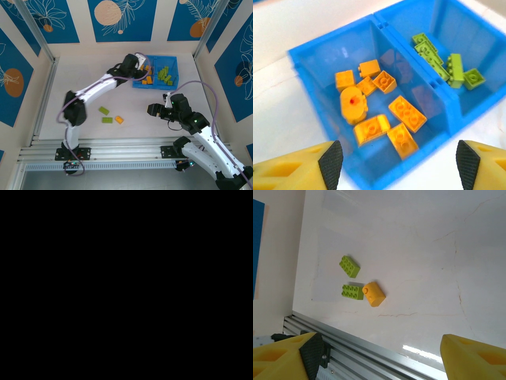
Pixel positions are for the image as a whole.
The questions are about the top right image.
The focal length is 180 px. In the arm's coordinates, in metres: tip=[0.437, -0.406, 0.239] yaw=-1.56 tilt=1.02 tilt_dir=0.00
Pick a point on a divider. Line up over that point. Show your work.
Divider: at (400, 57)
Going straight down, the gripper lands at: (397, 177)
Offset right in the picture ≈ 0.006 m
Offset up in the picture ≈ 0.162 m
Picture right, in the arm's axes = (cos(yaw), sin(yaw)) = (cos(-1.56), sin(-1.56)) = (0.011, -1.000)
Picture up, in the arm's axes = (-sin(yaw), cos(yaw)) = (1.000, 0.011)
Move = offset right × picture right + offset up × picture up = 0.006 × (0.011, -1.000) + 0.162 × (1.000, 0.011) = (0.162, -0.004) m
Goal = tip + move = (0.437, -0.406) + (0.162, -0.004) = (0.599, -0.410) m
Length of the move = √(0.162² + (-0.004)²) = 0.162 m
Already lined up (within 0.02 m)? 0.162 ≥ 0.02, so no
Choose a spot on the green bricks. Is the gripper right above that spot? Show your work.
Green bricks: at (456, 68)
Going straight down, the gripper lands at: (397, 177)
Offset right in the picture ≈ 0.117 m
Offset up in the picture ≈ 0.187 m
Picture right, in the arm's axes = (cos(yaw), sin(yaw)) = (cos(-1.56), sin(-1.56)) = (0.011, -1.000)
Picture up, in the arm's axes = (-sin(yaw), cos(yaw)) = (1.000, 0.011)
Move = offset right × picture right + offset up × picture up = 0.117 × (0.011, -1.000) + 0.187 × (1.000, 0.011) = (0.188, -0.115) m
Goal = tip + move = (0.437, -0.406) + (0.188, -0.115) = (0.625, -0.521) m
Length of the move = √(0.188² + (-0.115)²) = 0.220 m
Lined up (within 0.02 m)? 0.220 ≥ 0.02, so no
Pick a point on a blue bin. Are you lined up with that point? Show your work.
Blue bin: at (298, 56)
Going straight down, the gripper lands at: (397, 177)
Offset right in the picture ≈ -0.148 m
Offset up in the picture ≈ 0.157 m
Picture right, in the arm's axes = (cos(yaw), sin(yaw)) = (cos(-1.56), sin(-1.56)) = (0.011, -1.000)
Picture up, in the arm's axes = (-sin(yaw), cos(yaw)) = (1.000, 0.011)
Move = offset right × picture right + offset up × picture up = -0.148 × (0.011, -1.000) + 0.157 × (1.000, 0.011) = (0.155, 0.150) m
Goal = tip + move = (0.437, -0.406) + (0.155, 0.150) = (0.592, -0.256) m
Length of the move = √(0.155² + 0.150²) = 0.216 m
Lined up (within 0.02 m)? 0.216 ≥ 0.02, so no
